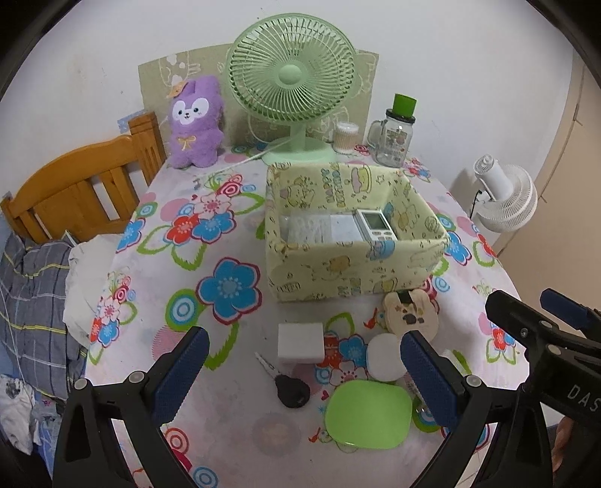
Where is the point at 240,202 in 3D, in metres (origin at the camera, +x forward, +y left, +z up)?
(0.381, 0.109, 0.103)

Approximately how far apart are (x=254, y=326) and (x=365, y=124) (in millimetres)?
589

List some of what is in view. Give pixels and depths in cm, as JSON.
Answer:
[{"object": "black key", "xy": [291, 390], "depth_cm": 20.0}, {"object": "green oval case", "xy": [368, 413], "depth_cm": 18.7}, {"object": "white block", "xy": [301, 342], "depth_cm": 21.4}, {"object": "cotton swab jar", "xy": [346, 137], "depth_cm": 49.4}, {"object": "screen", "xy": [376, 223], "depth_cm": 32.6}, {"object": "white round case", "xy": [384, 357], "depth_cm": 21.6}]

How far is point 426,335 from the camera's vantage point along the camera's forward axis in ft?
0.784

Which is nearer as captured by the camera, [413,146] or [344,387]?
[344,387]

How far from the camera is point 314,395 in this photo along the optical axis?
204 mm

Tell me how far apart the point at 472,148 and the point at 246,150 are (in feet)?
2.605

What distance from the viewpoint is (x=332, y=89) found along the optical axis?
11.41 inches

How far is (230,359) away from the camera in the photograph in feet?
0.725

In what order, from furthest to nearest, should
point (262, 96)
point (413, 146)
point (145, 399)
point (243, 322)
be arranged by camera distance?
point (413, 146), point (262, 96), point (243, 322), point (145, 399)

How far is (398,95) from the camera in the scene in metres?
0.378

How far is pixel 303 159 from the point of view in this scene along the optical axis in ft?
1.486

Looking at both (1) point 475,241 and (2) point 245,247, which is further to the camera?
(1) point 475,241

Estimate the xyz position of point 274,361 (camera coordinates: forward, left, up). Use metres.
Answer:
(0.225, 0.030, -0.103)

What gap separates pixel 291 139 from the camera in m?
0.455

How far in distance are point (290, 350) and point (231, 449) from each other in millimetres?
122

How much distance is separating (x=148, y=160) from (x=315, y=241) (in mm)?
512

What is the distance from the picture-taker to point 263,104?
31.0 cm
